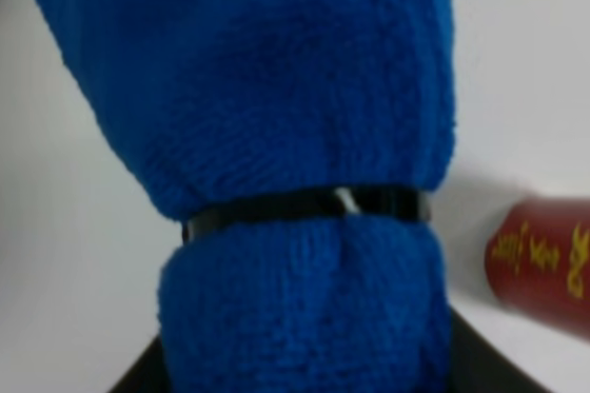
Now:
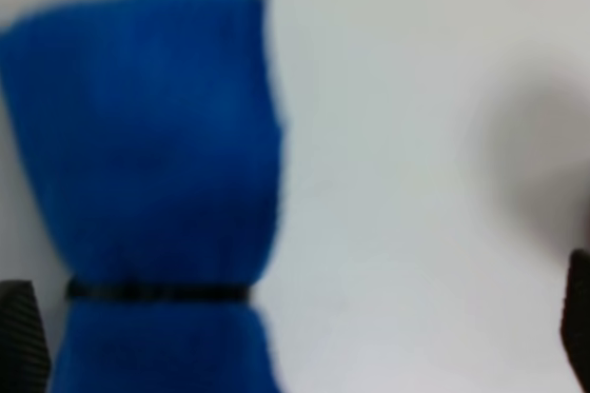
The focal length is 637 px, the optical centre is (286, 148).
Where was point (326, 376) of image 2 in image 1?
out of view
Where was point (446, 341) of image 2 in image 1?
out of view
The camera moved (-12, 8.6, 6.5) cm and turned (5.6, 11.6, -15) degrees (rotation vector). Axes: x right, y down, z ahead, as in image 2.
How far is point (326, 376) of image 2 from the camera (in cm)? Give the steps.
Same point in image 1: out of view, so can't triangulate
Depth by eye ≈ 22.3 cm
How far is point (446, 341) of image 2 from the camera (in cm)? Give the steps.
Same point in image 1: out of view, so can't triangulate
Depth by eye ≈ 24.4 cm
